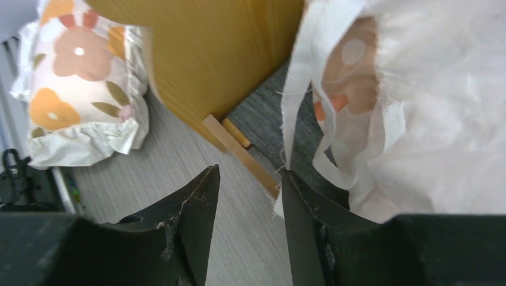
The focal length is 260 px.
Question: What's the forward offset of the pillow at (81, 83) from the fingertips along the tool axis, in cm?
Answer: 14.6 centimeters

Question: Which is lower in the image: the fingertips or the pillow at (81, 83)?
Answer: the fingertips

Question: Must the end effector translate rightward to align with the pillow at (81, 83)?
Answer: no

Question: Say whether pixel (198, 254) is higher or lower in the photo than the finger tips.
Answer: lower

